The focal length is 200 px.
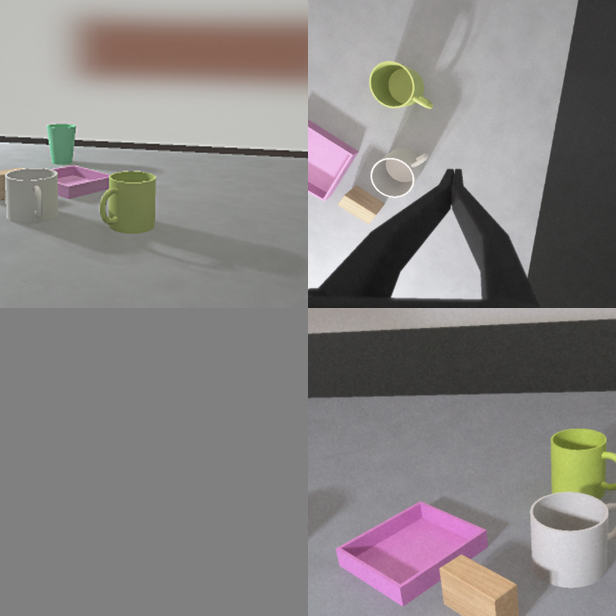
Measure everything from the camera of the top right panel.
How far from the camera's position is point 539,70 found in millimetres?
432

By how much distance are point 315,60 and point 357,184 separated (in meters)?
0.290

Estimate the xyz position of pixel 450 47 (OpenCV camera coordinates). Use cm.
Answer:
(-2.4, -22.5, 42.6)

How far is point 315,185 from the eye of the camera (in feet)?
1.725

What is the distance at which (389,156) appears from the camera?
43.4 centimetres

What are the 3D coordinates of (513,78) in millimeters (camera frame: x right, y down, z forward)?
(113, -166, 439)

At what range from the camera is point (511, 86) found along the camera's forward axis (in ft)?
1.456

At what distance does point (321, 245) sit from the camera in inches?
22.94

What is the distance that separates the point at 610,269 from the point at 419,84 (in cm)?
185.0

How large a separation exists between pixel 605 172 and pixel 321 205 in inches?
56.30

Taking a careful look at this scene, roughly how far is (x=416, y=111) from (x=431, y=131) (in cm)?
5.5

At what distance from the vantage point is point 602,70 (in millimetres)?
1049

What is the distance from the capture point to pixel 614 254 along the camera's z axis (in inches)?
54.86

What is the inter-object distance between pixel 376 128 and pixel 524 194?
40.3cm

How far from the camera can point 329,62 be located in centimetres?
44.3

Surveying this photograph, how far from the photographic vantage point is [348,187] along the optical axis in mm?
529

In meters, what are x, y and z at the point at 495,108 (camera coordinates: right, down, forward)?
(0.077, -0.106, 0.458)
